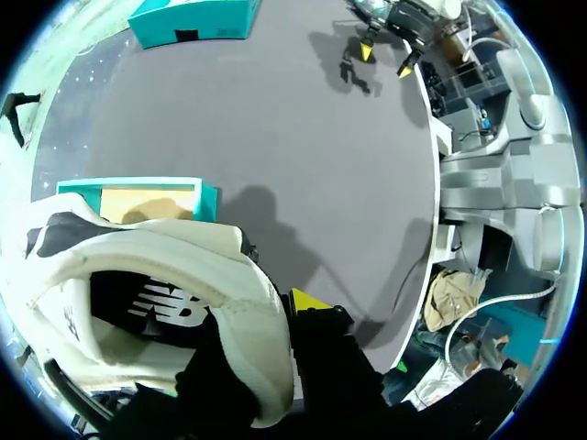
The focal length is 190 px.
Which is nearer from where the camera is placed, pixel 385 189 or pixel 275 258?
pixel 275 258

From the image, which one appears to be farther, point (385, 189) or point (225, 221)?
point (385, 189)

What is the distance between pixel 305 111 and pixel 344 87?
142 millimetres

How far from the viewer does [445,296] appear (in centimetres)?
115.9

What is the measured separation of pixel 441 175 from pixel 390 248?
0.582 m

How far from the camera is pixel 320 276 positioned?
0.404 metres

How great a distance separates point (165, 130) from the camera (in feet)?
1.006

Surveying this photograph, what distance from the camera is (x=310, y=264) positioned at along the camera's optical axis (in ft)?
1.301

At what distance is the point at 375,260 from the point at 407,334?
39.5 centimetres

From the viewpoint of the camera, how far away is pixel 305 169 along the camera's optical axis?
38.0 centimetres

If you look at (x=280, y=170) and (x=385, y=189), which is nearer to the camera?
(x=280, y=170)

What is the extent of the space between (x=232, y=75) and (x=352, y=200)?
1.270 ft

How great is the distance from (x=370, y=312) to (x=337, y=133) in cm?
46.0

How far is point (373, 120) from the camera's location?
411mm

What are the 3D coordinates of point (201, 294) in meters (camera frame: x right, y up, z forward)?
(-0.032, -0.028, 0.064)

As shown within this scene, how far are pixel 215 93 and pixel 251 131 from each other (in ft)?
0.400

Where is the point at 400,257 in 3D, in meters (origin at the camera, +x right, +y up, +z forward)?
(0.309, -0.103, 0.458)

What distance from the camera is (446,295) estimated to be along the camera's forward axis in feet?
3.792

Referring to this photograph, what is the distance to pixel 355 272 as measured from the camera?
0.425 meters

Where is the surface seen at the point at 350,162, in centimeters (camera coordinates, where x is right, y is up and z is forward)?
(14.1, 12.6, 40.2)

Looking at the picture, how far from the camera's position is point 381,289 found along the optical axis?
1.478 ft
